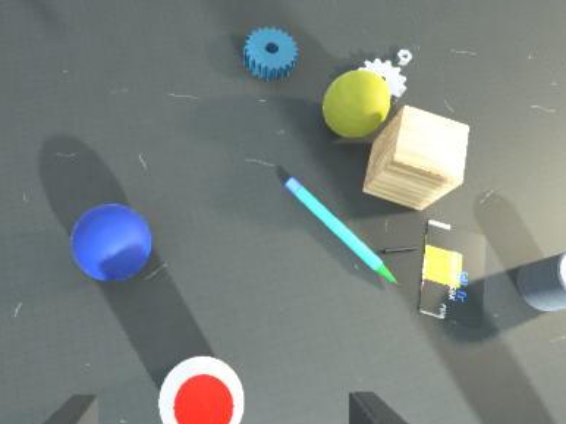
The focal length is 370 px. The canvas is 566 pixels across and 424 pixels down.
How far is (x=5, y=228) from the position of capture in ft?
0.868

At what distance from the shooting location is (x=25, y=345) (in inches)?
9.32

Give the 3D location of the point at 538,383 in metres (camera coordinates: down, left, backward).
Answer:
(0.140, -0.199, -0.328)

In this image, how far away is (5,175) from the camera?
0.281m

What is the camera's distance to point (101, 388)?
240mm

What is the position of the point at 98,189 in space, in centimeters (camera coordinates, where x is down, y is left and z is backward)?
(-1.8, 15.9, -29.7)

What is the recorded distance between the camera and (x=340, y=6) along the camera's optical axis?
17.57 inches

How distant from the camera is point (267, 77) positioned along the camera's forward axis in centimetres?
37.9

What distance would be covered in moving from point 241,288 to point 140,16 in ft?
0.970

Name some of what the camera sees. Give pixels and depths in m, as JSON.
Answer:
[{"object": "ball", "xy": [110, 242], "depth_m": 0.229}, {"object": "bottle", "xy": [201, 402], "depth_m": 0.171}, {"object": "pen", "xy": [339, 229], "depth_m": 0.328}, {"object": "cylinder", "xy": [563, 282], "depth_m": 0.321}, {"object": "block", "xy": [417, 159], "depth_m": 0.316}, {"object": "card", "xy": [453, 275], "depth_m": 0.347}]

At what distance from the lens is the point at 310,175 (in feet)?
1.157

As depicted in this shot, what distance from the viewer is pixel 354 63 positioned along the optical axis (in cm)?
41.8
